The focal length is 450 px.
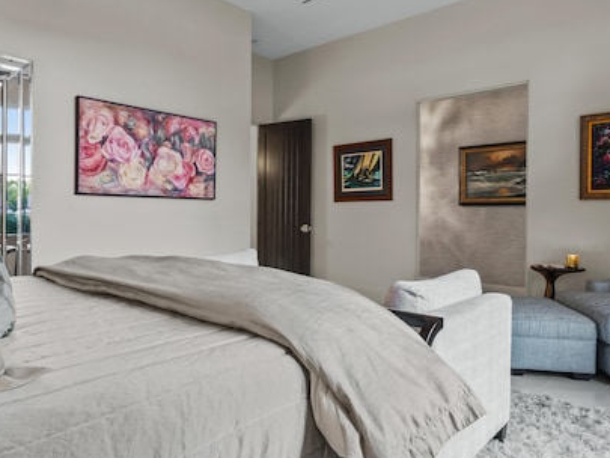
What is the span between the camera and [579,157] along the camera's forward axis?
394 centimetres

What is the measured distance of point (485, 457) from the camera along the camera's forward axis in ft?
6.33

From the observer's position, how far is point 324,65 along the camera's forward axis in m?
5.64

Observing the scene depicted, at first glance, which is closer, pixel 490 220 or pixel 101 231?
pixel 101 231

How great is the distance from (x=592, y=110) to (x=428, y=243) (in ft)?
7.33

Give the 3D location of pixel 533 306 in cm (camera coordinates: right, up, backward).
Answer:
(160, -54, -324)

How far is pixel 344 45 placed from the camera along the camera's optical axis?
547cm

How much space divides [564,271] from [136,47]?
4008 mm

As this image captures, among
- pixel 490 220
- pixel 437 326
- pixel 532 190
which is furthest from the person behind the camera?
pixel 490 220

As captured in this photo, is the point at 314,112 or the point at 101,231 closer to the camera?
the point at 101,231

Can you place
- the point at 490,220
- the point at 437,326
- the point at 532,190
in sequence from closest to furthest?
the point at 437,326
the point at 532,190
the point at 490,220

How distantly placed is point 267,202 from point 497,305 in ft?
14.7

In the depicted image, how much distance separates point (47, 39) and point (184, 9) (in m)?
1.33

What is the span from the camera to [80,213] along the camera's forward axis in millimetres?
3470

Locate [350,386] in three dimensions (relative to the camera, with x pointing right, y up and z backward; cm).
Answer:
(9, -33, -96)

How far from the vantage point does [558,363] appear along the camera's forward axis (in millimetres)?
2993

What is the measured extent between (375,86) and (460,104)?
111cm

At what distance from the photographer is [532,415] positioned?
7.74 feet

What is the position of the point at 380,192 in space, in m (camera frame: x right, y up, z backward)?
(0.85, 0.42, -5.19)

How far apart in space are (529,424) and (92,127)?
11.5 ft

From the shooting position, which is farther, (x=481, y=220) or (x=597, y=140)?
(x=481, y=220)

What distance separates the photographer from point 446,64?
4.67 metres

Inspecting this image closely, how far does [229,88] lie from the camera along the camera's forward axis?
454 cm
